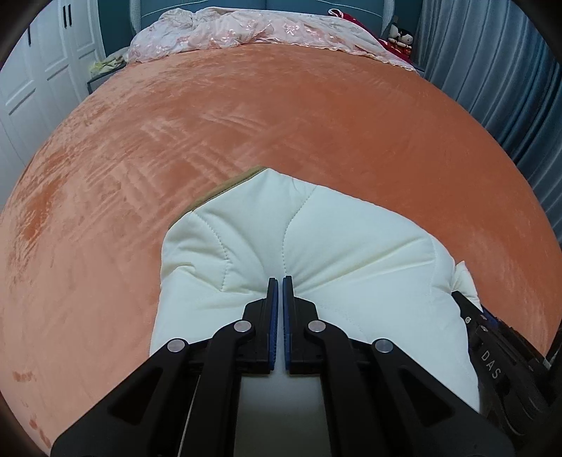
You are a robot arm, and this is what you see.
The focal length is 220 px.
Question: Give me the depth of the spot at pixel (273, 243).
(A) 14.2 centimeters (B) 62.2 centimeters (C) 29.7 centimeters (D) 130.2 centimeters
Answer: A

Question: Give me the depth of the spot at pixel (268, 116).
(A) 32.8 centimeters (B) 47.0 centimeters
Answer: A

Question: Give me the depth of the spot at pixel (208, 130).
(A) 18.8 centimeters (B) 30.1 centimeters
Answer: B

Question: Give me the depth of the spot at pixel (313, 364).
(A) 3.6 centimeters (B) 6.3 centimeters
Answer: B

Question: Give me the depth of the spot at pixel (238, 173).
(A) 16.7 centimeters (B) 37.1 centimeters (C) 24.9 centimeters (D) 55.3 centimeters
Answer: C

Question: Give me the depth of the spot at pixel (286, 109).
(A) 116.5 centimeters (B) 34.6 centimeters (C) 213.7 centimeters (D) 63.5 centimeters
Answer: B

